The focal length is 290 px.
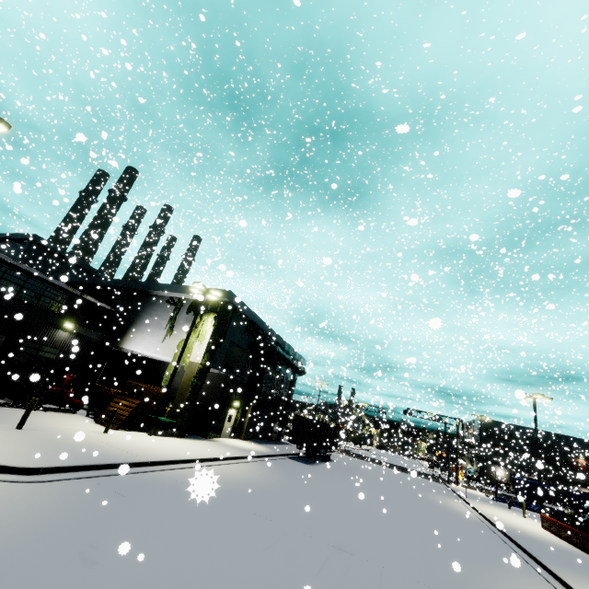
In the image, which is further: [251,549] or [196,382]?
[196,382]

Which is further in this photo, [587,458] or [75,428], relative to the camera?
[587,458]

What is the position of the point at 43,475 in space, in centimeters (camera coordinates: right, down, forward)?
(-717, 517, 842)

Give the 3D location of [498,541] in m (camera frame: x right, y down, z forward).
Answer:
(10.71, 12.98, 15.47)

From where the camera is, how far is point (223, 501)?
1049 centimetres

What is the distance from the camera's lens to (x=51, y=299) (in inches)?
814

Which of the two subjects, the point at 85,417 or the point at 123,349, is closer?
the point at 85,417

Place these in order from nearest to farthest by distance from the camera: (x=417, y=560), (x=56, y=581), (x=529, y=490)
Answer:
(x=56, y=581) < (x=417, y=560) < (x=529, y=490)

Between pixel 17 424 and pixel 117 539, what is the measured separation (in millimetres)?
10677

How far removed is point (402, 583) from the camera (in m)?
7.77

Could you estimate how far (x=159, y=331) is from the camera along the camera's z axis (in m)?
24.2

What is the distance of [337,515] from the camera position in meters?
12.4

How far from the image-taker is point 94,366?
24.2 metres

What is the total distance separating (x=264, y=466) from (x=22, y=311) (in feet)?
61.1

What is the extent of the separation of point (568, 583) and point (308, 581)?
35.8 feet

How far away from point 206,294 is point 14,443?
13.4m

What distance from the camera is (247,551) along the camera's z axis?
728 cm

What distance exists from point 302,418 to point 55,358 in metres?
20.0

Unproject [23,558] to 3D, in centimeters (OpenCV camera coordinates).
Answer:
(-460, 448, 500)

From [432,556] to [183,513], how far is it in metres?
8.88

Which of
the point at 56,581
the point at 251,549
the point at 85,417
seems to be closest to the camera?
the point at 56,581

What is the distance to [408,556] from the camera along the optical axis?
9883mm

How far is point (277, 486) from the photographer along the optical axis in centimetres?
1475
